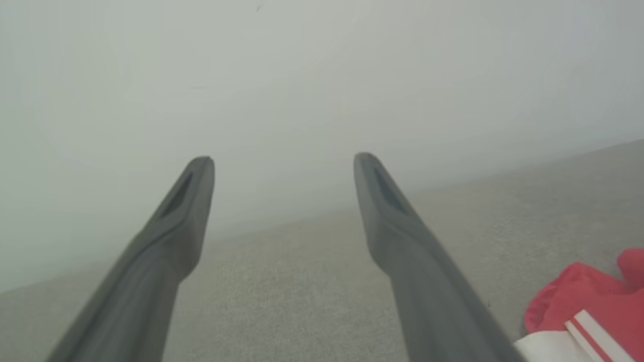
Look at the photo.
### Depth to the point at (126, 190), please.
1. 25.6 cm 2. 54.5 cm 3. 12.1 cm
2

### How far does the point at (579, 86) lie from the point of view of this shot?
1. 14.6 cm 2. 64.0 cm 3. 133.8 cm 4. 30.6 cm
2

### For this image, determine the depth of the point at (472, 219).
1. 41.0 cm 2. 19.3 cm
1

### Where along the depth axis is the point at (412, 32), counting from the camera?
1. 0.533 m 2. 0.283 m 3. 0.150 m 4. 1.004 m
1

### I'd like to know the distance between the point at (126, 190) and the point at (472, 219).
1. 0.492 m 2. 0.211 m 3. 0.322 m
1

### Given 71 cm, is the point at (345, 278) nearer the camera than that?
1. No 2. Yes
2

